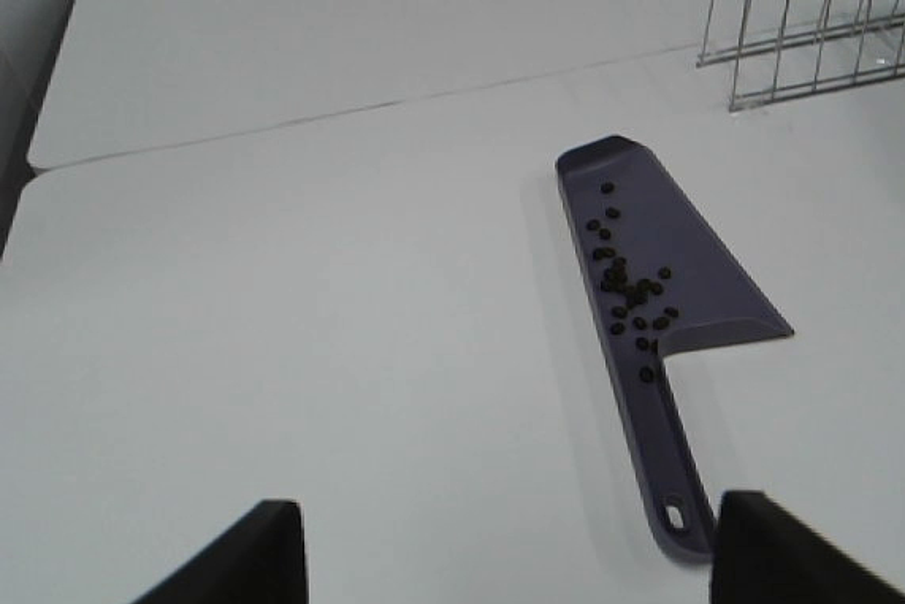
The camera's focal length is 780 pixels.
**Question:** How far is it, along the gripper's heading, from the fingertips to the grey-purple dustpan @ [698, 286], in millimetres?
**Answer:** Around 388 mm.

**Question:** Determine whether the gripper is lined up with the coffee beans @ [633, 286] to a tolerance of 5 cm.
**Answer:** No.

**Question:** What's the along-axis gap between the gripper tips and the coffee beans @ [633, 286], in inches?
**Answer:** Around 15.4 in.

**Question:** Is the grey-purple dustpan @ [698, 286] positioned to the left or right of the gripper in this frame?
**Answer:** Right.

